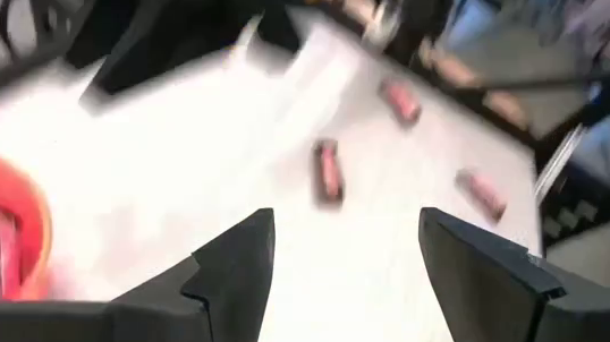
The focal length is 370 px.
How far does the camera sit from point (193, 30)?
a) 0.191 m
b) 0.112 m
a
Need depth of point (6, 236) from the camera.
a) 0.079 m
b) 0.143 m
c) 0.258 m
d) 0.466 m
c
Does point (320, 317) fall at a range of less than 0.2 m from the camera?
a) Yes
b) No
b
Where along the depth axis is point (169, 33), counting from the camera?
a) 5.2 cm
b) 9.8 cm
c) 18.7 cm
c
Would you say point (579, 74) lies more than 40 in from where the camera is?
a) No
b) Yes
a
